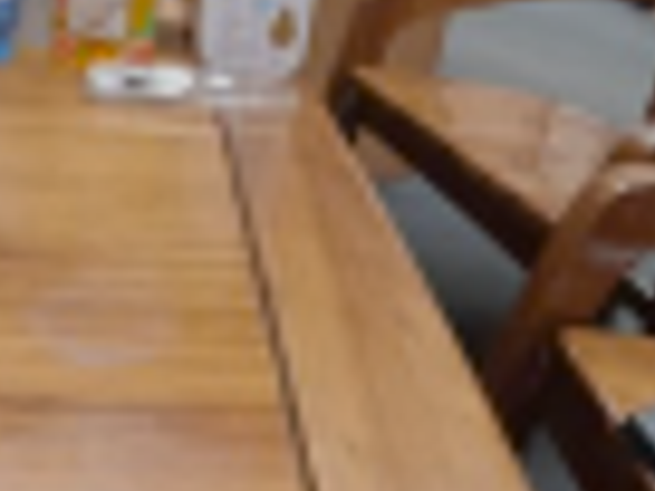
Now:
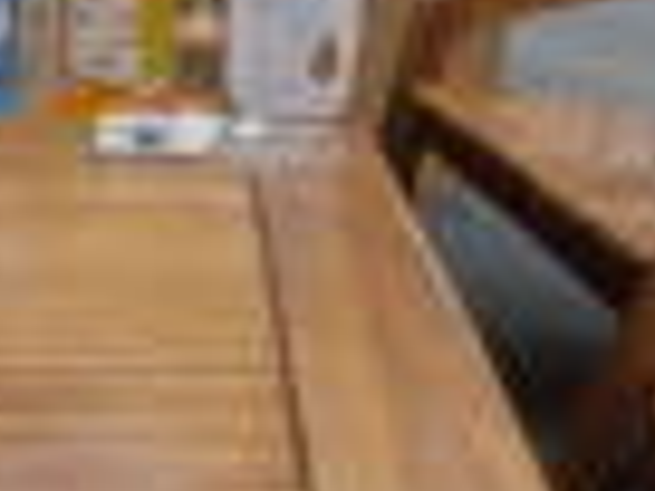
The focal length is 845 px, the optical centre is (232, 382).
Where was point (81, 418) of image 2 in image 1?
[97, 270]
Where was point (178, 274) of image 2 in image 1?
[164, 181]
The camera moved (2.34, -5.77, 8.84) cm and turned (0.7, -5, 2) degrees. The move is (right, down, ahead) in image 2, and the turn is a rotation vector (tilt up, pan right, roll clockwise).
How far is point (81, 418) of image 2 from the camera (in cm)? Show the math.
In image 1: (97, 270)
Lens distortion: small
Without the rotation = (97, 270) rotated by (-0.7, 5, -2) degrees = (168, 285)
Shift in y = 285 - 418 = -133 px
Pixels from centre = 285 - 382 = -97 px
Depth = (focal length · move down - pixels from centre · move ahead) / shift = (845 · (-5.77) - (-97) · 8.84) / (-133) = (-4875.65 - (-857.48)) / (-133) = -4018.17 / (-133) = 30.2 cm
